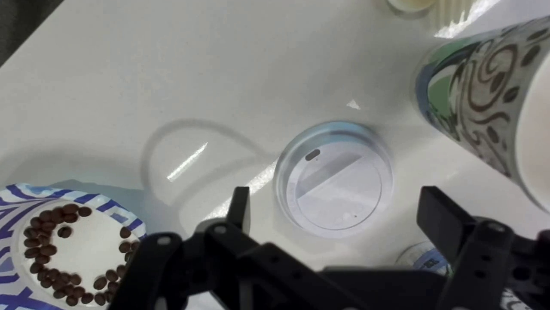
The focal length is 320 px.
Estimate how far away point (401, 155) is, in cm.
23.7
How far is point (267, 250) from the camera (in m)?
0.095
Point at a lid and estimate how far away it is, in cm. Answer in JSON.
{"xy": [335, 183], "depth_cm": 24.1}
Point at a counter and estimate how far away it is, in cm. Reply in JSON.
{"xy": [240, 72], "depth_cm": 21.2}
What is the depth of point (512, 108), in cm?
11.7
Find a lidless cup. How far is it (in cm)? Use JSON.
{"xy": [486, 99], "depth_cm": 13.3}
